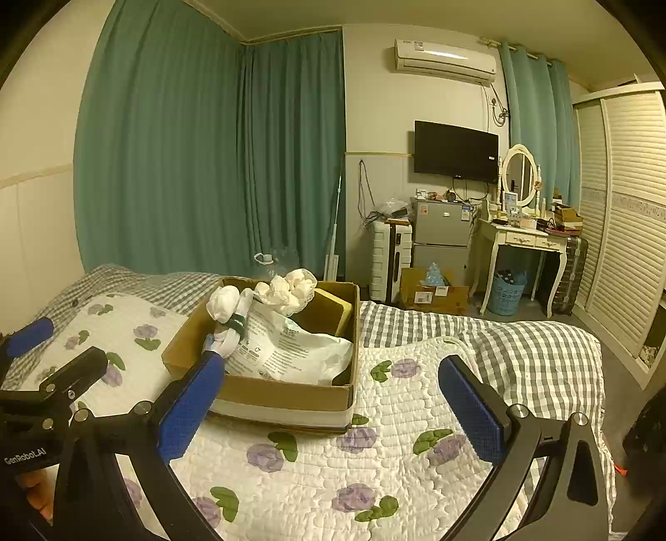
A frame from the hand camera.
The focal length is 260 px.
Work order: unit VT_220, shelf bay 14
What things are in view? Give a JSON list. ["cardboard box", "plastic bag", "floral quilt", "curtains", "air conditioner", "television", "small fridge", "suitcase", "dressing table", "oval mirror", "blue basket", "wardrobe", "robot grippers"]
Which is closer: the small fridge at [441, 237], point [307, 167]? the small fridge at [441, 237]
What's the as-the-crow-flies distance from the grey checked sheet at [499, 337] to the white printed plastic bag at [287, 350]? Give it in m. 0.29m
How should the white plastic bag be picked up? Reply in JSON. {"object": "white plastic bag", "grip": "pinch a loose fold near the top", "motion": "lift slowly straight up, clear of the box walls", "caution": "thin plastic may slip or tear"}
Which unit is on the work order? VT_220
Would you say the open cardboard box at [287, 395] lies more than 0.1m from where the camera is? yes
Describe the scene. A bedroom is seen over a bed with a floral quilt and checked bedding, where an open box holds a plastic bag and other items. Black robot arms with blue gripper pads reach in from the edges. Behind the bed are teal curtains, a wall-mounted TV, a small fridge, a suitcase and a white dressing table.
